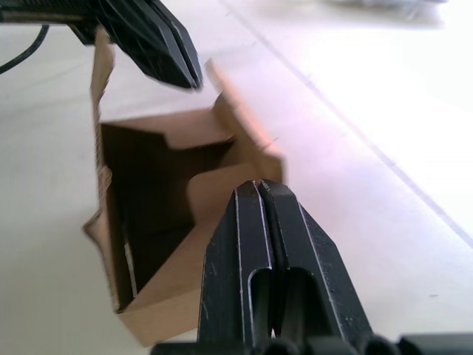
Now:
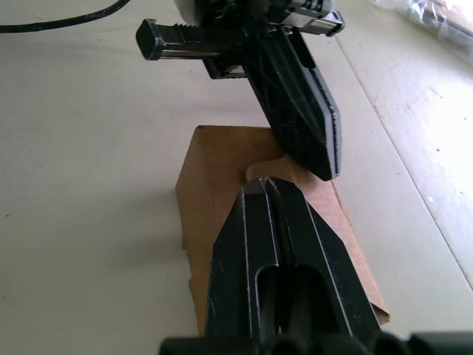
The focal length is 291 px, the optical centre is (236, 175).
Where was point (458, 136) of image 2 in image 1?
[403, 83]
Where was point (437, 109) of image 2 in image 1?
[376, 66]
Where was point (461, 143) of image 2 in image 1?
[407, 88]
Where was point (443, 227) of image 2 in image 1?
[400, 168]
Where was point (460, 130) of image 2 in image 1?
[404, 77]
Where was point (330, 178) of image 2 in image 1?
moved
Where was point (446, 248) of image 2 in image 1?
[407, 186]
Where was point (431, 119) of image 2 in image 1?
[370, 76]
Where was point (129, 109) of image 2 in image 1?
[64, 150]
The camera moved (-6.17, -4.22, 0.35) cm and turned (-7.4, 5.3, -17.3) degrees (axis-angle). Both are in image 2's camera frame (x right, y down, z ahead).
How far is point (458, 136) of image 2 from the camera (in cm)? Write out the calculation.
In image 1: (403, 83)
Lens distortion: too large to triangulate
Depth by eye ~ 30.7 cm
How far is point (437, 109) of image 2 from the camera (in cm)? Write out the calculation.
In image 1: (376, 66)
Lens distortion: too large to triangulate
Depth by eye ~ 31.9 cm
